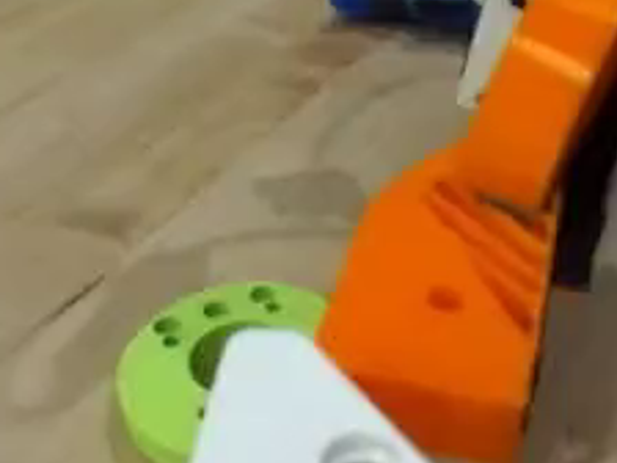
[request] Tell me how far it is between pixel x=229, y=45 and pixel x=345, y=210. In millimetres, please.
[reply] 180
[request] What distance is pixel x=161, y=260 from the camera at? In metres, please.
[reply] 0.456
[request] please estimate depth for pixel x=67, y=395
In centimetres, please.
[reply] 39.7
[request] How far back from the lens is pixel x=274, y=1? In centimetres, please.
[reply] 65.7
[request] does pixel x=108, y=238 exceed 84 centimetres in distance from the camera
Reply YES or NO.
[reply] NO
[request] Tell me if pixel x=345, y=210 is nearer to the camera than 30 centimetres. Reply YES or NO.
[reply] NO
